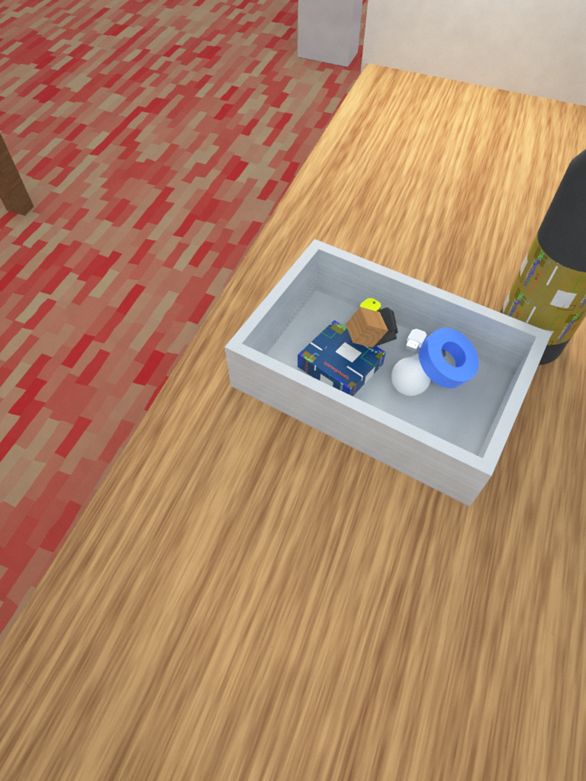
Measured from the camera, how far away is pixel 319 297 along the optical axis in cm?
74.0

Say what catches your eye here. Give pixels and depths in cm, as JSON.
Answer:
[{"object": "bulb", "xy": [410, 376], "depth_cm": 62.0}, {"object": "USB stick", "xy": [416, 339], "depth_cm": 62.3}]

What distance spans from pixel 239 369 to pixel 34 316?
1.583 meters

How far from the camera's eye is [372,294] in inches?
27.42

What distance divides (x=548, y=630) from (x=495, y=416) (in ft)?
0.753

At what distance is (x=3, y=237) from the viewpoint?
2.167 metres

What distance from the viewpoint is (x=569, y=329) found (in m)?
0.630

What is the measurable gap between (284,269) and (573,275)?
1.204 ft

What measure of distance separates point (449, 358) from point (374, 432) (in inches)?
7.05

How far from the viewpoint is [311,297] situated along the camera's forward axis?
740mm

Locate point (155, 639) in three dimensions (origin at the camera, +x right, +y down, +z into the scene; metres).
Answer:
(-0.126, 0.227, 0.507)

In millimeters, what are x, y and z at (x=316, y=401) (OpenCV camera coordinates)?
(24, 12, 585)

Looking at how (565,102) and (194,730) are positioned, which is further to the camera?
(565,102)

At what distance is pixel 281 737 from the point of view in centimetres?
46.5

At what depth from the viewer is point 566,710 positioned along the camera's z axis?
0.477 metres

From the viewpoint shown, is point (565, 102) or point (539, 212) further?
point (565, 102)

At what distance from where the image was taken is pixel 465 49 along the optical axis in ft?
3.322

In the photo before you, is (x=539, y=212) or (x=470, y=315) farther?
(x=539, y=212)
